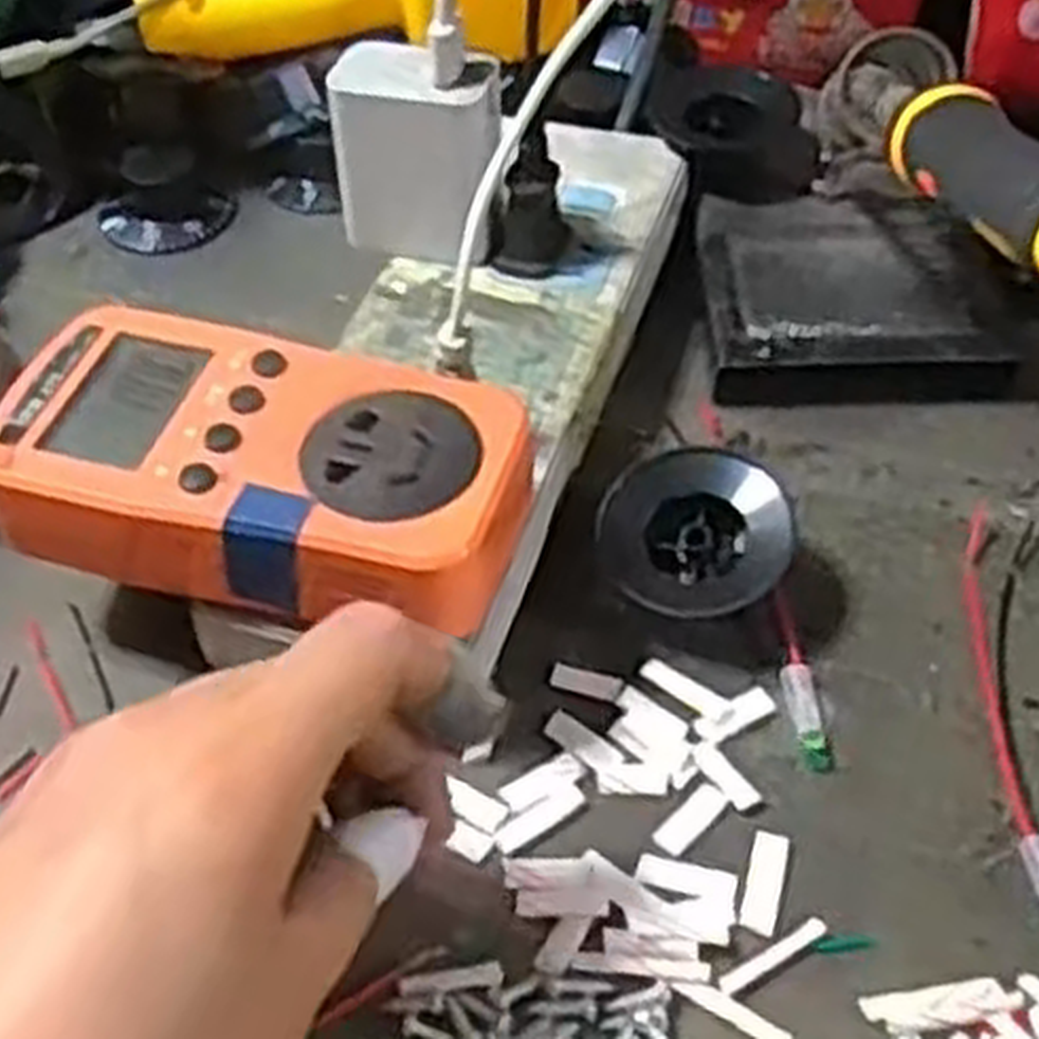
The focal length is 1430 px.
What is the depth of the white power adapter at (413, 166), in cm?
42.5
